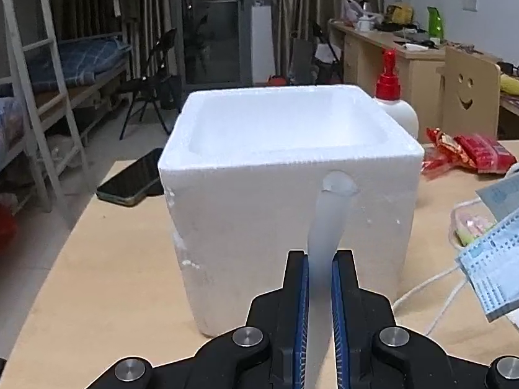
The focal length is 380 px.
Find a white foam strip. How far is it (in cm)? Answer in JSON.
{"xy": [325, 278], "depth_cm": 11.8}
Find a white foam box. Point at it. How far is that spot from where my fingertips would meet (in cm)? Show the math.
Where the fingertips would meet: pixel (316, 263), depth ≈ 13.1 cm
White foam box: pixel (291, 191), depth ≈ 24.0 cm
Ahead = object depth − fingertip depth = 24.0 − 13.1 = 10.9 cm
Right of the fingertips ≈ -1.6 cm
Down from the fingertips ≈ -1.7 cm
Straight-line distance = √(ahead² + right² + down²) = √(10.9² + (-1.6)² + (-1.7)²) = 11.1 cm
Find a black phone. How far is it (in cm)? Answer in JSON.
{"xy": [133, 178], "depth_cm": 51.7}
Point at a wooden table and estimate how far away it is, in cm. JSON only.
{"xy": [117, 290], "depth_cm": 32.9}
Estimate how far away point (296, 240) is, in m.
0.257
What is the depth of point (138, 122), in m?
2.973
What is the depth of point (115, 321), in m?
0.293
